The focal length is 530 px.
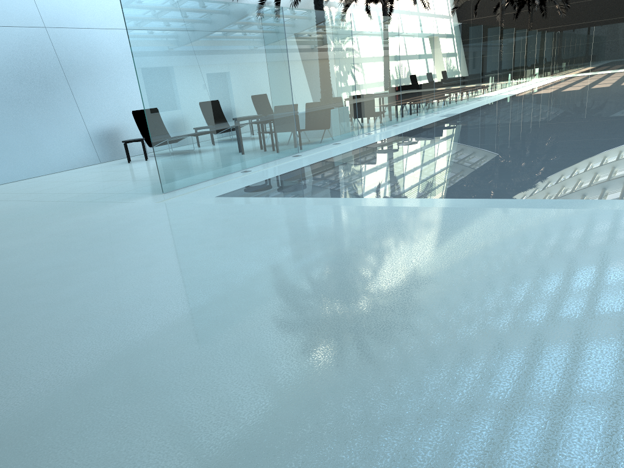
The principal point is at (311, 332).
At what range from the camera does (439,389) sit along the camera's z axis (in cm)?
235

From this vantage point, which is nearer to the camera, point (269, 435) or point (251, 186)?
point (269, 435)

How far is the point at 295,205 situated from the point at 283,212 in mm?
356

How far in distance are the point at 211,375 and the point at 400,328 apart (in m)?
1.06

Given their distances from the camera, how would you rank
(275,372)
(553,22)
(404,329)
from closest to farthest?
(275,372)
(404,329)
(553,22)

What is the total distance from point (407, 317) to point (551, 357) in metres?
0.84

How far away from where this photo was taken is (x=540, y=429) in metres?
2.02

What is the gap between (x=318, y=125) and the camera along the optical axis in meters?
11.6

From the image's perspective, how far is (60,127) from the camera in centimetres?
1302

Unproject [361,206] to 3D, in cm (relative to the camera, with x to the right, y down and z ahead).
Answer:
(55, -138, 584)

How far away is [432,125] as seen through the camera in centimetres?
1391

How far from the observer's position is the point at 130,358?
2.97m

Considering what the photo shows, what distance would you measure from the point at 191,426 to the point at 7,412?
995mm

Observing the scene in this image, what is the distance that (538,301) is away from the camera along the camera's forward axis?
3.08 meters

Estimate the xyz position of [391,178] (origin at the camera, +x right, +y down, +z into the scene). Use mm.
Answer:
(1118, -2166, 7471)

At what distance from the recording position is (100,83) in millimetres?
14021

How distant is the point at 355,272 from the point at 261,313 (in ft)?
2.91

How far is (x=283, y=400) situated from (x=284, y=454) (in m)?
0.39

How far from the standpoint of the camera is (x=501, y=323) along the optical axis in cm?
287

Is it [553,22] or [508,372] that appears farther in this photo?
[553,22]

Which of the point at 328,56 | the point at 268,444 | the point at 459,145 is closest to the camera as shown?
the point at 268,444

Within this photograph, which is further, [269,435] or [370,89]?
[370,89]

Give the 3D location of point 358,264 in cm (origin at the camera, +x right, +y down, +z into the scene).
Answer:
(36, -52, 405)
